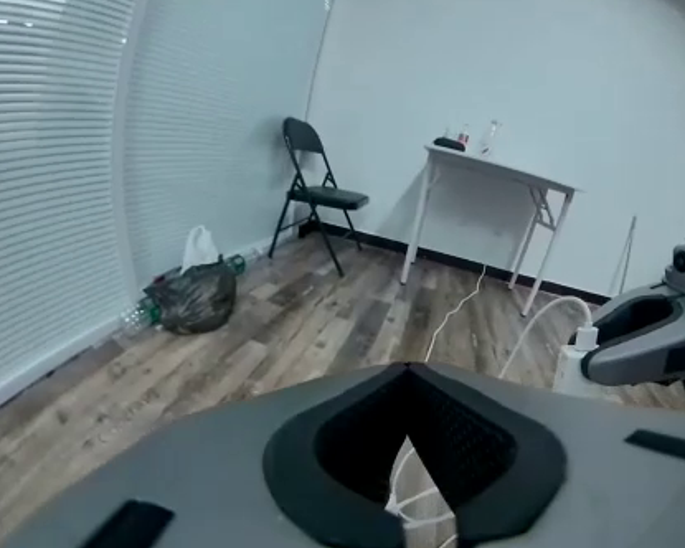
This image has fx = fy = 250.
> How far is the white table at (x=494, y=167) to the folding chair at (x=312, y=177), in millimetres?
1235 millimetres
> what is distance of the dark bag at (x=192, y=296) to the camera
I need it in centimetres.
Approximately 87.9 centimetres.
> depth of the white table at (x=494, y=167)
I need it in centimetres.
The white table at (x=494, y=167) sits about 96.6 centimetres away.
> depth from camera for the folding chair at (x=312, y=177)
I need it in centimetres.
I'd say 174.0 centimetres.
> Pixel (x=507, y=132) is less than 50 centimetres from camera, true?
no
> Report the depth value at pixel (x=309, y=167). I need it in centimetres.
Roughly 170.5 centimetres from the viewpoint.
